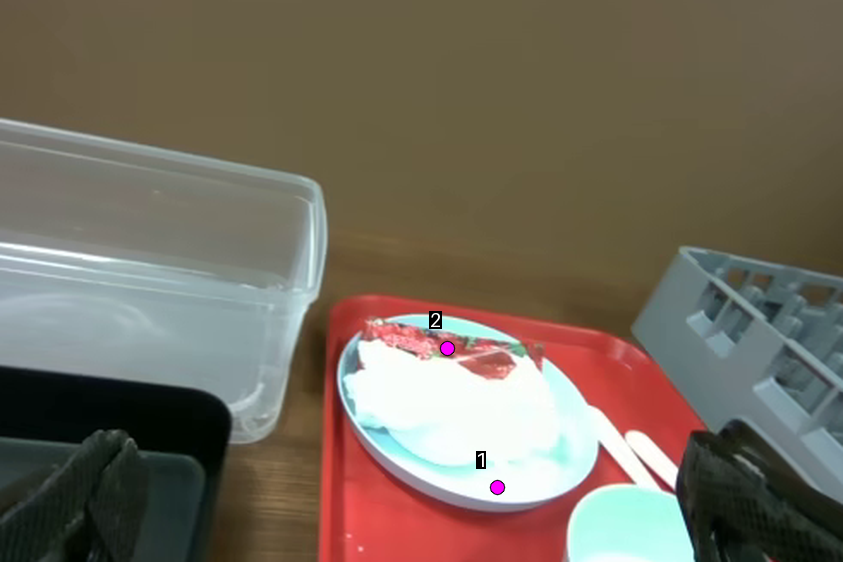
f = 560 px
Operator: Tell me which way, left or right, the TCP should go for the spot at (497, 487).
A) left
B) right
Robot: B)
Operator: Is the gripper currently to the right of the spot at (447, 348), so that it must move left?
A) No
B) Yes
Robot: A)
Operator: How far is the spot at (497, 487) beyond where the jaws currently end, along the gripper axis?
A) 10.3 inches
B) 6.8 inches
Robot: B)
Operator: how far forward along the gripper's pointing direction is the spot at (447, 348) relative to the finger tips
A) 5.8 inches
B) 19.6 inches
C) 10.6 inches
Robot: C)
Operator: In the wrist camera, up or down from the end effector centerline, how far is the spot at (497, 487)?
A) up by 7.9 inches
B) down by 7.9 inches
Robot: B)
